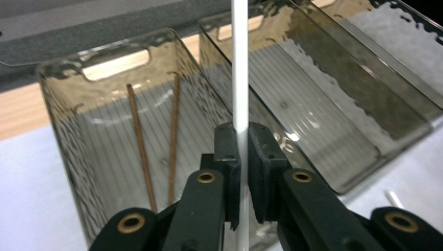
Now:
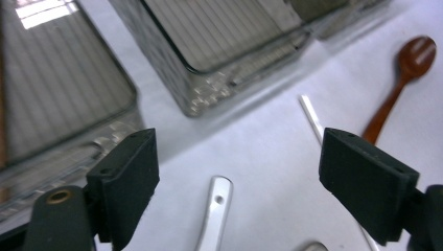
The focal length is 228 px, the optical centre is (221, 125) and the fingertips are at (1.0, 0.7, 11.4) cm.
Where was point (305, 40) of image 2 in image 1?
[395, 153]
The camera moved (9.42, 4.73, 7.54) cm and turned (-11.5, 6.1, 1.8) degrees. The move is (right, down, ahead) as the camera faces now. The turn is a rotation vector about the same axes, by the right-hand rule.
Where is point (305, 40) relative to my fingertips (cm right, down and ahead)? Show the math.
Match in image 1: (395, 153)
Lens distortion: small
Corrected for the turn = (395, 153) rotated by (11.5, -6.1, -1.8) degrees = (359, 102)
Shift in y = 102 - 40 = 62 px
Pixels from centre = 102 - 125 = -23 px
Depth = (focal length * move down - pixels from centre * move ahead) / shift = (228 * 4.73 - (-23) * 7.54) / 62 = (1078.44 - (-173.42)) / 62 = 1251.86 / 62 = 20.2 cm
Right of the camera = (x - centre x) * depth / focal length = (305 - 221) * 20.2 / 228 = 7.4 cm
Down from the camera = (y - centre y) * depth / focal length = (40 - 125) * 20.2 / 228 = -7.5 cm
Offset = (right, down, depth) - fingertips = (7.4, -7.5, 20.2) - (1.0, 0.7, 11.4) = (6.4, -8.2, 8.8) cm
Between the fingers? no
